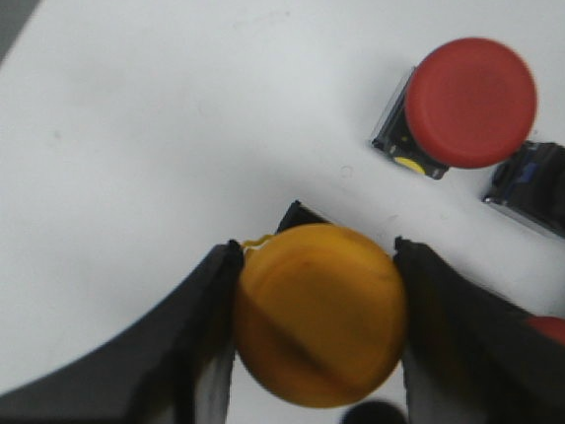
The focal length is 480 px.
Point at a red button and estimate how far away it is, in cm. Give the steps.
Pixel: (471, 93)
Edges: (405, 102), (535, 102)
Size in the image = 535 - 405 = 130 px
Physical size ≈ 3.8 cm
Depth = focal length × physical size / size in the image = 480 × 3.8 / 130 = 14.0 cm
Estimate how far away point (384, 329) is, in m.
0.104
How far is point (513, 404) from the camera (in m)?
0.064
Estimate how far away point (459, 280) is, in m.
0.101
